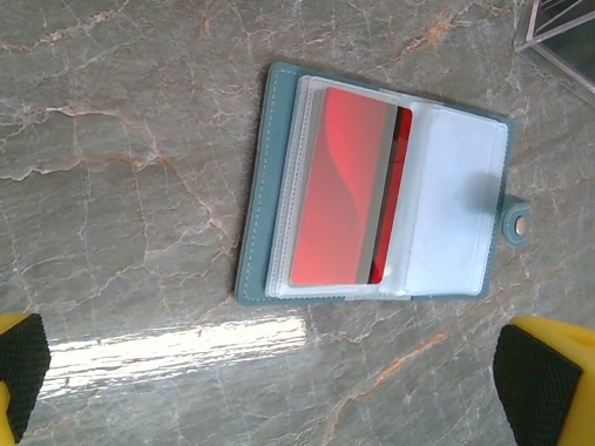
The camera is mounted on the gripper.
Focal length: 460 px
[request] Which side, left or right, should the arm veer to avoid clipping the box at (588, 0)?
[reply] left
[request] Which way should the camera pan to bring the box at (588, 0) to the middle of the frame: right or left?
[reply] right
